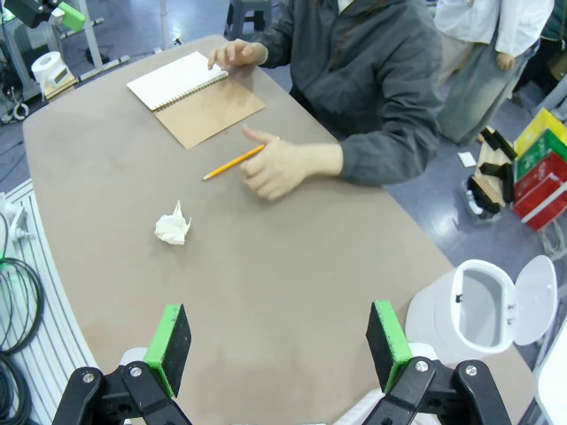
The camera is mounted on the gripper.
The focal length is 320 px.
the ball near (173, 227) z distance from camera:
50 cm
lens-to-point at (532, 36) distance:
104 cm
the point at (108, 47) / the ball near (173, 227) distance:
261 cm
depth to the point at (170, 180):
56 cm
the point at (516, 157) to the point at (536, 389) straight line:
231 cm
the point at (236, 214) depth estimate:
54 cm
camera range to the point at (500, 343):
35 cm
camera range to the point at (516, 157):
208 cm
